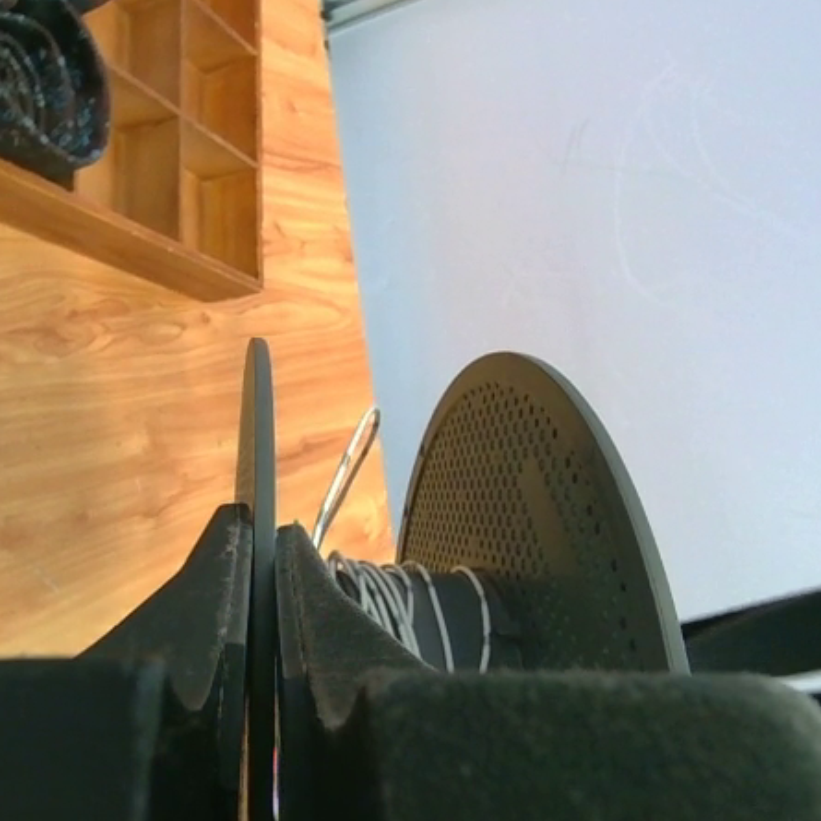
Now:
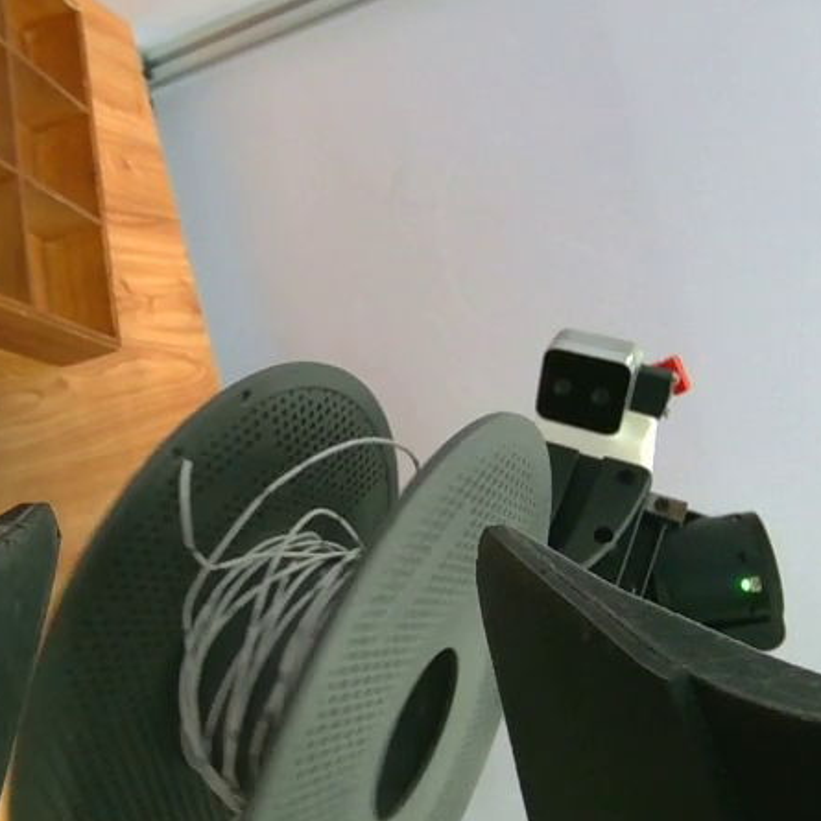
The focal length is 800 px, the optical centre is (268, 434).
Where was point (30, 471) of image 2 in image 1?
[165, 398]
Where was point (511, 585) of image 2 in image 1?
on the gripper
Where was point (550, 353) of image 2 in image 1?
moved
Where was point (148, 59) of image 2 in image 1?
[329, 0]
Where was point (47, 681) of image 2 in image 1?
moved
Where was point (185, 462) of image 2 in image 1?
moved
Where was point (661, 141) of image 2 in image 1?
out of view
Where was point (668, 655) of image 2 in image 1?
on the gripper
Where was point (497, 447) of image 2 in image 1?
moved
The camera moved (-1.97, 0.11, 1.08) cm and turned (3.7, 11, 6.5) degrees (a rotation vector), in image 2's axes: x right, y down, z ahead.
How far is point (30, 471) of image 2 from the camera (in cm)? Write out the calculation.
Same point in image 1: (165, 398)
Lens distortion: small
With the camera's turn undone = (165, 398) rotated by (-3.7, -11, -6.5) degrees = (3, 471)
Disparity in x = 3 - 30 = -27 px
Pixels from centre = 3 - 268 = -265 px
Depth = (focal length * move right - pixels from centre * move ahead) / disparity = (800 * (-1.97) - (-265) * 1.08) / (-27) = (-1576 - (-286.2)) / (-27) = -1289.8 / (-27) = 47.8 cm
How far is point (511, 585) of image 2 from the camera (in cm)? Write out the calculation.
Same point in image 1: it moves with the camera, so can't triangulate
Depth by eye ≈ 13.0 cm
